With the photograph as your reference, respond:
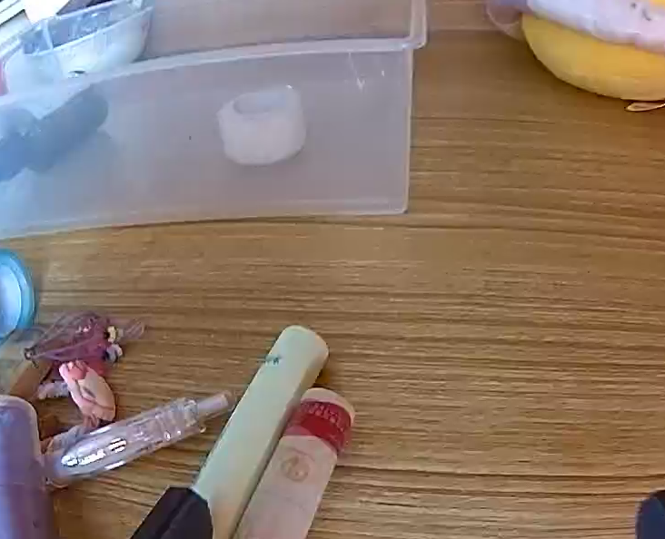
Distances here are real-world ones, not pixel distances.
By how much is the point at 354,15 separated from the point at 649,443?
0.280m

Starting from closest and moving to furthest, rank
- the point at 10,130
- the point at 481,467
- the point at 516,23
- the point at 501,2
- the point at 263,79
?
the point at 481,467
the point at 263,79
the point at 10,130
the point at 501,2
the point at 516,23

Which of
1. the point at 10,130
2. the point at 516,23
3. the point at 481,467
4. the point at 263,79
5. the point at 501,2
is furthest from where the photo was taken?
the point at 516,23

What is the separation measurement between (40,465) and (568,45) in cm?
28.6

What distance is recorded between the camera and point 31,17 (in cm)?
36.1

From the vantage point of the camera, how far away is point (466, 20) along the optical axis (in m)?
0.397

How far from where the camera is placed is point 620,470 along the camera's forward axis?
12.8cm

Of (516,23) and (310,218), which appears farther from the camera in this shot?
(516,23)

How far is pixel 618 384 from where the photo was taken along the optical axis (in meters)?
0.149

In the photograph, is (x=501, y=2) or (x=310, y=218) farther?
(x=501, y=2)

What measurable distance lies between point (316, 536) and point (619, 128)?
0.256m

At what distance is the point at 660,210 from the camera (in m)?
0.211

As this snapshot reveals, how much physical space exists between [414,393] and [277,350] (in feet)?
0.135

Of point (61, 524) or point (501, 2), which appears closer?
point (61, 524)

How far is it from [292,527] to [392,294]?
0.090 meters

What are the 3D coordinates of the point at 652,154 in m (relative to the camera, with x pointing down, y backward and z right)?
(-0.063, -0.247, 0.157)

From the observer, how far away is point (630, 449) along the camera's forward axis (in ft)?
0.432

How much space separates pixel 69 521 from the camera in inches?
5.41

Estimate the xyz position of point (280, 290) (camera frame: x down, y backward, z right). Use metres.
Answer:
(0.007, -0.199, -0.019)

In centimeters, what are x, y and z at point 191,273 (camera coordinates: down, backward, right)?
(0.1, -21.3, -5.5)

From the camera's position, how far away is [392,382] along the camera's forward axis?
0.162 metres

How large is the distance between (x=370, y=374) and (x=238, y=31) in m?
0.252

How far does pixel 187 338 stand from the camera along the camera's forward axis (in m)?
0.186
